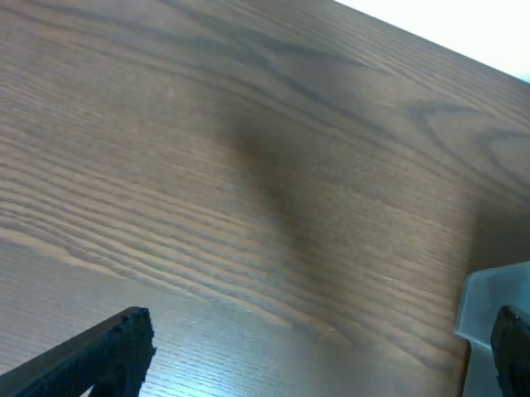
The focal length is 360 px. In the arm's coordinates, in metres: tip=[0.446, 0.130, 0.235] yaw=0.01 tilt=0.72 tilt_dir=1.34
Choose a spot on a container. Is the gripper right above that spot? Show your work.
Container: at (529, 286)
Going straight down, the gripper lands at: (256, 298)
Offset right in the picture ~ 0.195 m
Offset up in the picture ~ 0.012 m
Picture right, in the arm's axes = (cos(yaw), sin(yaw)) = (cos(0.01), sin(0.01)) = (1.000, 0.010)
Picture up, in the arm's axes = (-sin(yaw), cos(yaw)) = (-0.010, 1.000)
Move = offset right * picture right + offset up * picture up = 0.195 * (1.000, 0.010) + 0.012 * (-0.010, 1.000) = (0.195, 0.014) m
New position = tip + move = (0.446, 0.130) + (0.195, 0.014) = (0.641, 0.144) m
Length of the move = sqrt(0.195**2 + 0.014**2) = 0.196 m
Lined up (within 0.02 m)? 0.196 >= 0.02, so no
